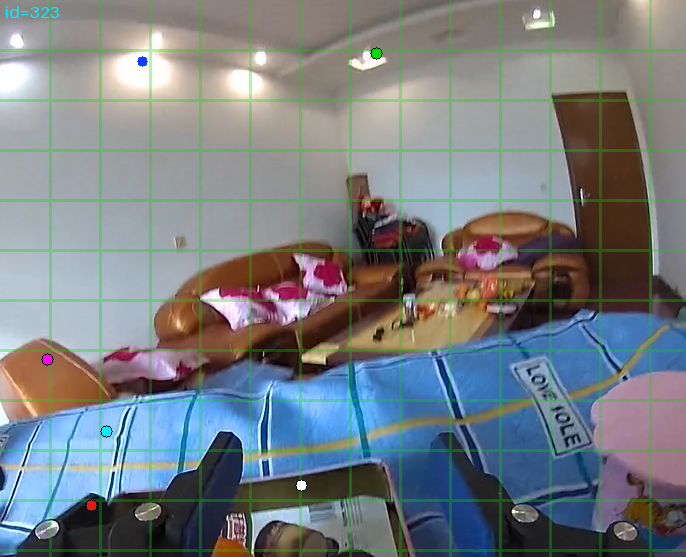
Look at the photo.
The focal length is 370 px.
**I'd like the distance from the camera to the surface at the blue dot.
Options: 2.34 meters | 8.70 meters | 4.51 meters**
2.34 meters

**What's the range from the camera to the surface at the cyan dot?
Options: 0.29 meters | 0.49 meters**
0.29 meters

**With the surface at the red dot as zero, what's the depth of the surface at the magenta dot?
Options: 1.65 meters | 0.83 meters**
0.83 meters

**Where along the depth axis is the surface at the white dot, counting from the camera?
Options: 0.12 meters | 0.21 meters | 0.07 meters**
0.21 meters

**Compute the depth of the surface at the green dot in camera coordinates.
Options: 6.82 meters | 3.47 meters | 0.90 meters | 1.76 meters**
3.47 meters

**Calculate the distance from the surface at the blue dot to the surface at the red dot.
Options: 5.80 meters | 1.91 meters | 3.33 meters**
3.33 meters

